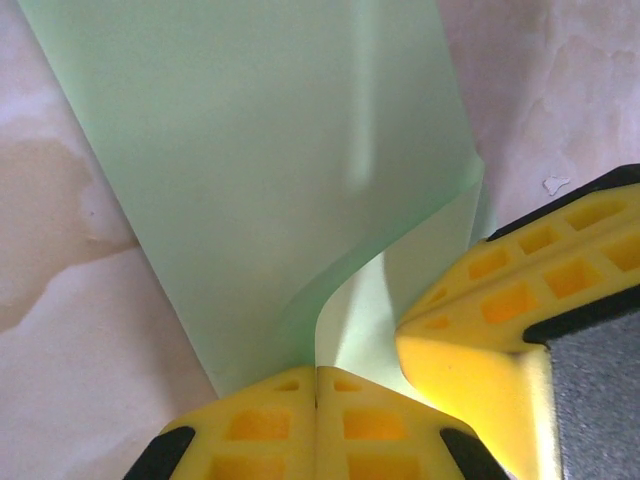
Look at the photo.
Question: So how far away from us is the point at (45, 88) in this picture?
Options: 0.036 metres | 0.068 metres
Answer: 0.068 metres

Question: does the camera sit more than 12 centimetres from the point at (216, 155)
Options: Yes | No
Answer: No

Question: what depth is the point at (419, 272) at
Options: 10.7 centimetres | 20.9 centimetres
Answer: 10.7 centimetres

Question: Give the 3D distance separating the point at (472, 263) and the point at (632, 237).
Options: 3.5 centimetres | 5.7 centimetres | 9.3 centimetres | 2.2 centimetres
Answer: 3.5 centimetres

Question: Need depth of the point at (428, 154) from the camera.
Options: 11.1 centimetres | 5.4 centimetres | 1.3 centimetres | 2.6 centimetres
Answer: 11.1 centimetres

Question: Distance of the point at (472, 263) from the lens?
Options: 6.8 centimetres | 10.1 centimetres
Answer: 10.1 centimetres

